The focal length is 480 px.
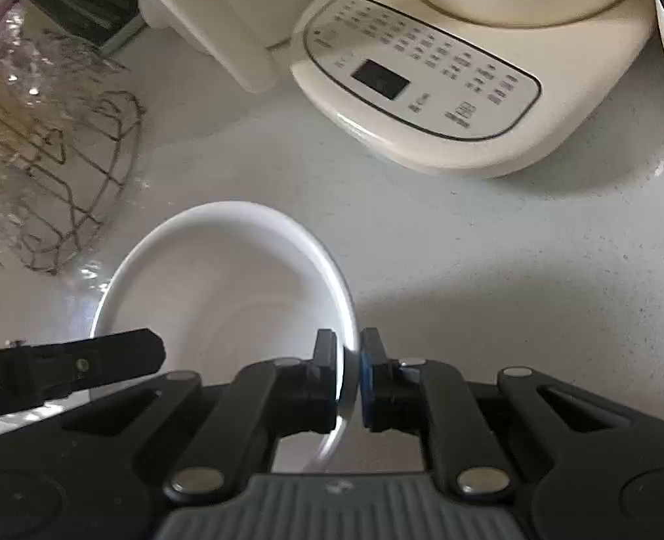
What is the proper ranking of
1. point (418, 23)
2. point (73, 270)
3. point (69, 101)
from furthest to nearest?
point (73, 270), point (69, 101), point (418, 23)

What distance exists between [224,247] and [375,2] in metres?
0.166

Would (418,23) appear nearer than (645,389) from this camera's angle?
No

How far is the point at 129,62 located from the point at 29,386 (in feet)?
1.174

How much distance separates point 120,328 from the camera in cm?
17.6

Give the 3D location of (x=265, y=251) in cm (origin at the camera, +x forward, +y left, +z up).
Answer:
(16.5, 2.3, 0.6)

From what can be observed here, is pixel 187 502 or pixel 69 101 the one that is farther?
pixel 69 101

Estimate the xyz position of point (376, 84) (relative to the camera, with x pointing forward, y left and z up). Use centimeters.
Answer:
(21.9, -2.1, 8.8)

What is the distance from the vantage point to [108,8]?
1.192 ft

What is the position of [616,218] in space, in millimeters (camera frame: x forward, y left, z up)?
(189, -126, 20)

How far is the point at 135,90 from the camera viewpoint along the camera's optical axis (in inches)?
14.15

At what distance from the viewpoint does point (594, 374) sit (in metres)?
0.176

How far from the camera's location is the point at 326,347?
0.403 feet

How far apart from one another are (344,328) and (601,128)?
0.168 meters

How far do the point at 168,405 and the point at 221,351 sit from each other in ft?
0.351

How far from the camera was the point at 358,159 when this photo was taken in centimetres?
25.2

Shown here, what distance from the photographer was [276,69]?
0.264m

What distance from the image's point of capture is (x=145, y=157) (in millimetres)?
326

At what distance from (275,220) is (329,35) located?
0.478 feet

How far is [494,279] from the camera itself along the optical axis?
0.672 feet

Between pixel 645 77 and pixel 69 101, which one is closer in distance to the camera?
pixel 645 77

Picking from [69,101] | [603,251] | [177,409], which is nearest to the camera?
[177,409]

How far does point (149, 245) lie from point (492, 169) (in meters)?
0.139
